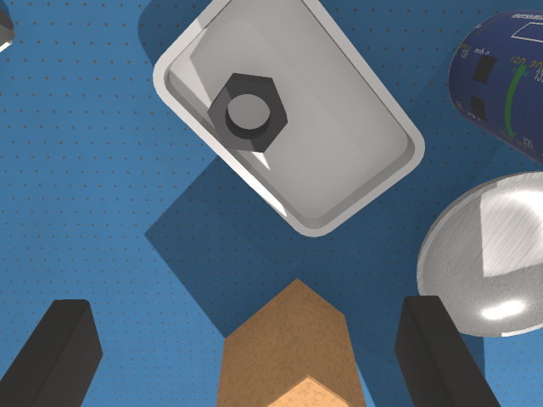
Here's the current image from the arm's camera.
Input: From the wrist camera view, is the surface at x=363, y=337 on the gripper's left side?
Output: No
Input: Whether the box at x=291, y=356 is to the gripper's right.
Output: Yes
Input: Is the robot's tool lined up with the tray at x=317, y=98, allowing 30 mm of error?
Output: No
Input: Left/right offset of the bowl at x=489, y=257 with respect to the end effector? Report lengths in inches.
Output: Right: 5.4 in
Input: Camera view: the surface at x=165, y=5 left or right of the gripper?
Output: Left
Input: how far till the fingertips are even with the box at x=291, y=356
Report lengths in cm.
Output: ~6.1 cm
